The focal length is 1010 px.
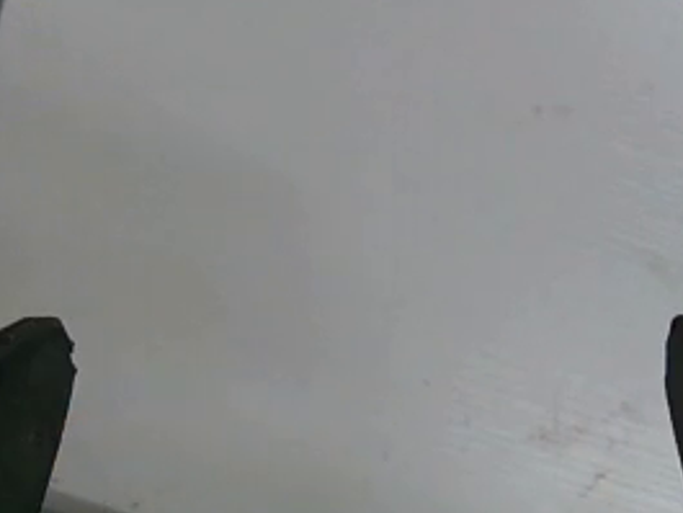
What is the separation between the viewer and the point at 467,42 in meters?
0.363

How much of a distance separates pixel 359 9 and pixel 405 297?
11.0cm

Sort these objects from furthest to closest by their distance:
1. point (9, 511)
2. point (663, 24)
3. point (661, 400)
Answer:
point (661, 400), point (663, 24), point (9, 511)

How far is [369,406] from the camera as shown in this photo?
1.320ft

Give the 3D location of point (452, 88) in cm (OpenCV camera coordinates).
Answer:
(4.1, -6.2, 36.7)

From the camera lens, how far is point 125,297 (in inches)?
15.81

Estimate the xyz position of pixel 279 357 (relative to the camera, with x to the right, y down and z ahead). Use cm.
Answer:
(-2.4, 3.9, 40.1)

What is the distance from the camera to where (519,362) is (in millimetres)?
392

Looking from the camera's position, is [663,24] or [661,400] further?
[661,400]

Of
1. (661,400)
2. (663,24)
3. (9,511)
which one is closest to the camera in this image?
(9,511)

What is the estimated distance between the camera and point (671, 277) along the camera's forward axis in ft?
1.237

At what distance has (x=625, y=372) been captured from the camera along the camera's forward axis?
1.274 feet

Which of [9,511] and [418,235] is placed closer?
[9,511]

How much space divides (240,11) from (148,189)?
0.251 feet

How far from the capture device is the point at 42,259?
401 millimetres

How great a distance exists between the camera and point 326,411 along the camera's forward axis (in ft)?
1.328

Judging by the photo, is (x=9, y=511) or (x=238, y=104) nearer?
(x=9, y=511)

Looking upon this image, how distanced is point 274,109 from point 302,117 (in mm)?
11

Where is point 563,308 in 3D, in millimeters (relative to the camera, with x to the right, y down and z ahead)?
(85, 20, 384)

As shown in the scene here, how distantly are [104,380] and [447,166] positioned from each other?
0.532 feet

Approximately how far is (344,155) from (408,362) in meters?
0.085

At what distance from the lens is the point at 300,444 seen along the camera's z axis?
41.0 cm

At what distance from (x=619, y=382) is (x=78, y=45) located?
0.797ft
